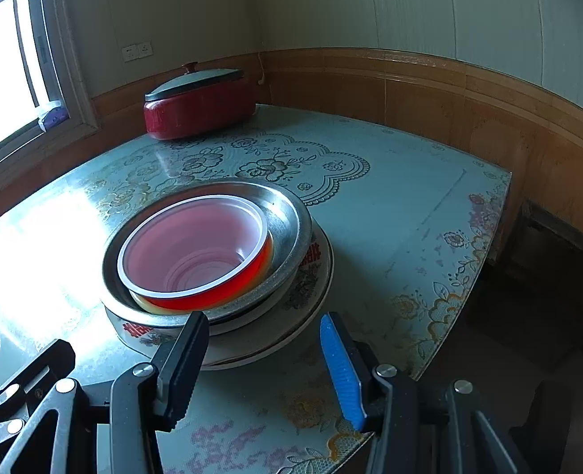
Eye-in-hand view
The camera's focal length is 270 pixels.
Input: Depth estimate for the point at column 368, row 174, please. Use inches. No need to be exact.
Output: 16 inches
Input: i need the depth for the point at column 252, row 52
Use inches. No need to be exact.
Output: 58 inches
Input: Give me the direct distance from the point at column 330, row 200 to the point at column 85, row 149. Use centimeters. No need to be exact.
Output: 135 centimeters
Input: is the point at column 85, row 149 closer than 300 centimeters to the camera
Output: Yep
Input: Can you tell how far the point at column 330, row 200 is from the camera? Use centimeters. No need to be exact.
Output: 35 centimeters
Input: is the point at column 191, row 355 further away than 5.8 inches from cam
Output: Nope
